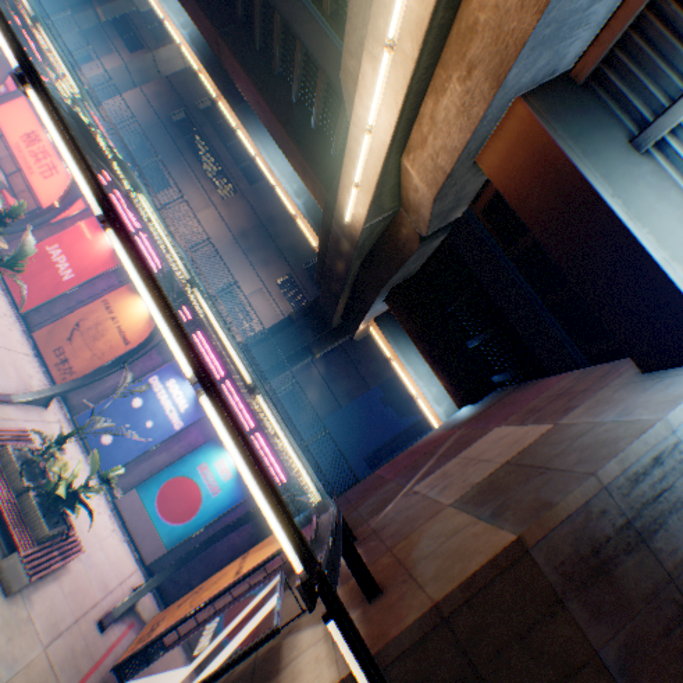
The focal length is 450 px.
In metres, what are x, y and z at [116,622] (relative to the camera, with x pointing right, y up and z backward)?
(-6.57, -8.10, -13.41)

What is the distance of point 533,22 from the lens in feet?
20.5

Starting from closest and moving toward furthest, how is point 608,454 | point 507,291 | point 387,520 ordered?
1. point 608,454
2. point 387,520
3. point 507,291

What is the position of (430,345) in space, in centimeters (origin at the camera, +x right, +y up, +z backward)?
(377, -10, -1914)

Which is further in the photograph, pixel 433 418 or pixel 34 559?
pixel 433 418

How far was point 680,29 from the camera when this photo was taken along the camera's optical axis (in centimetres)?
688

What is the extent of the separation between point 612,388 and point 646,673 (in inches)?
204

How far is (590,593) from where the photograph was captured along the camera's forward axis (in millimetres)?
6537

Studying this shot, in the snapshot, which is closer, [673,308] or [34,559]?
[673,308]

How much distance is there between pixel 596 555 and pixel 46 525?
1175cm

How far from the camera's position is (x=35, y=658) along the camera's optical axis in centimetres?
992

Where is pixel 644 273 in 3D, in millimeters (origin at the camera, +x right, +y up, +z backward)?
(5480, 1267, -8130)

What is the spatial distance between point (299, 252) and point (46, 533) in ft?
110

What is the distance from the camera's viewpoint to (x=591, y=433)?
27.3ft

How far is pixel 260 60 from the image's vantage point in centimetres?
2083

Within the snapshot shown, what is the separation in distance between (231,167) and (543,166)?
131 feet

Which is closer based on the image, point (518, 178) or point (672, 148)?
point (672, 148)

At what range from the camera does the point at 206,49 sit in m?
26.9

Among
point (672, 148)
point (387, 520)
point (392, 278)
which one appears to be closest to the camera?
point (672, 148)

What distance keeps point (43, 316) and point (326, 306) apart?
1385 cm

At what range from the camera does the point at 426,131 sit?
9794 mm

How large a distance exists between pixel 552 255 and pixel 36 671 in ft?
46.7

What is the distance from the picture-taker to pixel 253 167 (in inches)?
1742
